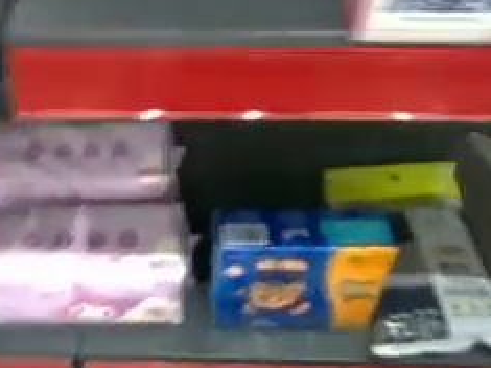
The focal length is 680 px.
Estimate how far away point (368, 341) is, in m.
0.677
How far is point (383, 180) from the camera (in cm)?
77.4
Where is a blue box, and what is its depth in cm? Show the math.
Pixel: (304, 260)
Edge pixels: (214, 267), (387, 271)
Size in pixels = sqrt((387 - 214)**2 + (271 - 267)**2) = 173 px
Actual size ~ 15.8 cm
Distance = focal length * actual size / size in pixels = 680 * 15.8 / 173 = 62.1 cm
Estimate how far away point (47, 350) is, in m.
0.677
